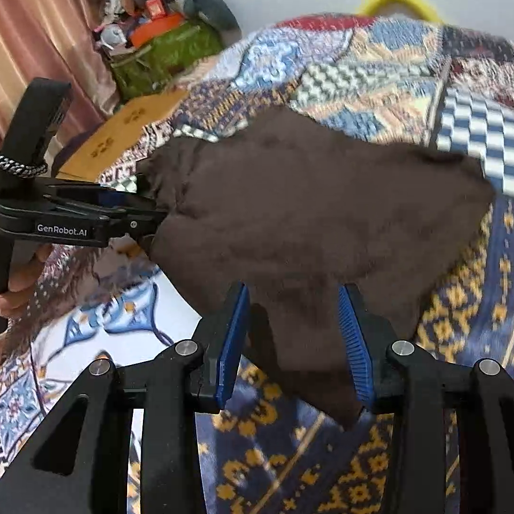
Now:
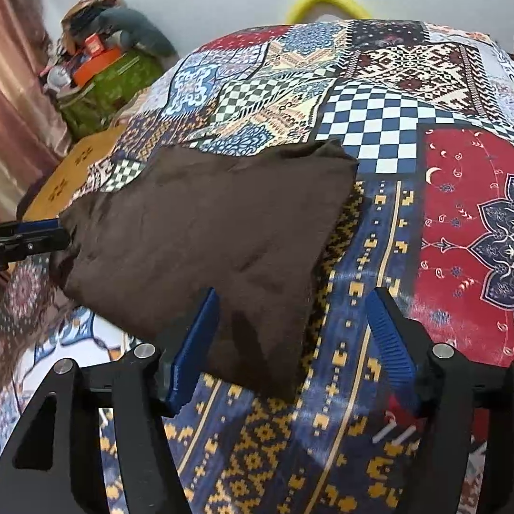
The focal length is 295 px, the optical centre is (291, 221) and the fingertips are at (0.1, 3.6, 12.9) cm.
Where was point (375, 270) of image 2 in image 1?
out of view
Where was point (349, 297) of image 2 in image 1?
[491, 320]
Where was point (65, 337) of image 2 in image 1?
[112, 323]
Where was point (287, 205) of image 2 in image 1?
[429, 209]
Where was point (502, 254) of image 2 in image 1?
out of view
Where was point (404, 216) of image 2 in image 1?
out of view
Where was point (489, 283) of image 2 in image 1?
out of view
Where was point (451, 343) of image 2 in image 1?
out of view
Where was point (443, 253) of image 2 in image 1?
out of view
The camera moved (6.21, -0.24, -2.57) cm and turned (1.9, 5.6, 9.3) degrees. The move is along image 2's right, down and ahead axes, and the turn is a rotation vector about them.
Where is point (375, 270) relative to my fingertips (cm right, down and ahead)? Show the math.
In image 1: out of view, so can't triangulate
Estimated depth ~ 14.5 cm
Right of the camera ~ 4.3 cm
Down from the camera ~ 2.5 cm
From the fingertips = (right, down, depth) - fingertips = (4.3, 2.5, 14.5) - (0.1, 3.6, 12.9) = (4.2, -1.1, 1.6) cm
Between the fingers? no
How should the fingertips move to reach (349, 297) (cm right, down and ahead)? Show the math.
In image 1: (491, 320)
Lens distortion: too large to triangulate
Estimated depth ~ 14.5 cm
Right of the camera ~ 3.0 cm
Down from the camera ~ 3.9 cm
From the fingertips = (right, down, depth) - fingertips = (3.0, 3.9, 14.5) - (0.1, 3.6, 12.9) = (2.9, 0.3, 1.6) cm
Between the fingers? maybe
